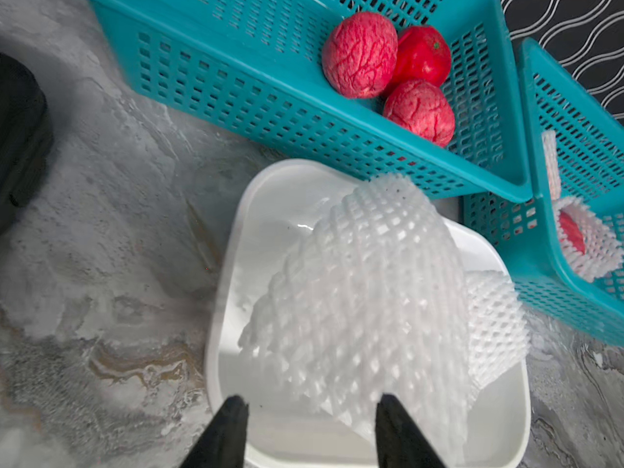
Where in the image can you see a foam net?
[359,299]

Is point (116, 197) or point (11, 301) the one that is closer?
point (11, 301)

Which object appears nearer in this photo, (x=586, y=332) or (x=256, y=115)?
(x=256, y=115)

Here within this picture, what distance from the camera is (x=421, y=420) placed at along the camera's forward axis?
0.145 meters

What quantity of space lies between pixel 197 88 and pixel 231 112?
26 mm

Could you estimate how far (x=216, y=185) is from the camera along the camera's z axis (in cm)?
24.9

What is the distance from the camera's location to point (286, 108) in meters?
0.210

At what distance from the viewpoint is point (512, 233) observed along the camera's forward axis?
288mm

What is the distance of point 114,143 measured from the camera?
0.223m

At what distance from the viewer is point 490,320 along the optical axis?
0.233m

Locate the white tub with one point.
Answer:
(217, 309)

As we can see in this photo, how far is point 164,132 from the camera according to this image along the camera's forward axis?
0.242m

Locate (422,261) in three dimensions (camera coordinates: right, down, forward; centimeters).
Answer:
(5.6, 1.3, 16.5)

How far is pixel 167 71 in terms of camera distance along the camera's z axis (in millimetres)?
200

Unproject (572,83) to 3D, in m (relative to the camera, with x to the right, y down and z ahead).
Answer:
(0.296, -0.161, 0.368)

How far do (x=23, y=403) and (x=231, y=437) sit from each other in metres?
0.155

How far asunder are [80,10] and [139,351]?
0.232m

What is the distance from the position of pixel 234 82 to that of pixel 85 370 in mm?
174

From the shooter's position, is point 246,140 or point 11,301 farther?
point 246,140
